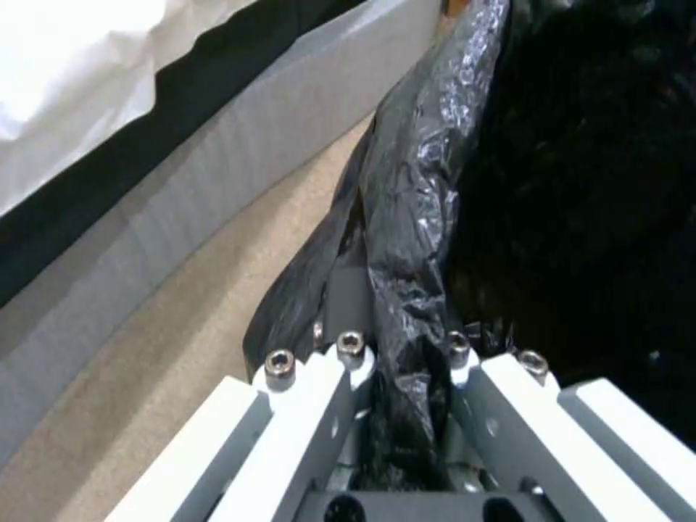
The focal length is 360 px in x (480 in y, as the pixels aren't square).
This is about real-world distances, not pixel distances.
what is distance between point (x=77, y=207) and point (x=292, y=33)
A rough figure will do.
0.39 metres.

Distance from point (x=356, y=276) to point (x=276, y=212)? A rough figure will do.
0.58 metres.

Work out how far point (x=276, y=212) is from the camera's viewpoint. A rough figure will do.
0.67 metres.

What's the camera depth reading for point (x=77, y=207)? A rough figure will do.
0.36 metres.

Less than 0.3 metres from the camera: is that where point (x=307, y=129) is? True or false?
False.

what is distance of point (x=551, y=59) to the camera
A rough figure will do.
0.17 metres.

